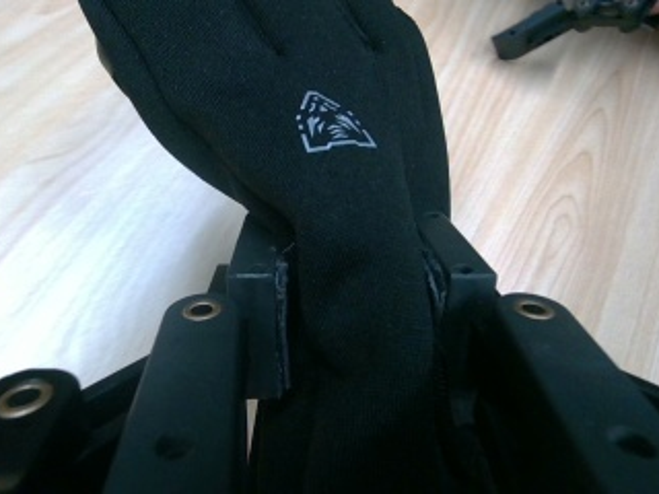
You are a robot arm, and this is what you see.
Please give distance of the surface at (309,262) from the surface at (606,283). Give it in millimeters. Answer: Estimated: 220 mm.
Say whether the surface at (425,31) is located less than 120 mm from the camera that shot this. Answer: no
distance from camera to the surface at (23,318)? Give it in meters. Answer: I'd estimate 0.175 m.
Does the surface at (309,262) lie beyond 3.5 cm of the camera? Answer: yes
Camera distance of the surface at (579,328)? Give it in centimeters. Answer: Maybe 7.2 cm.
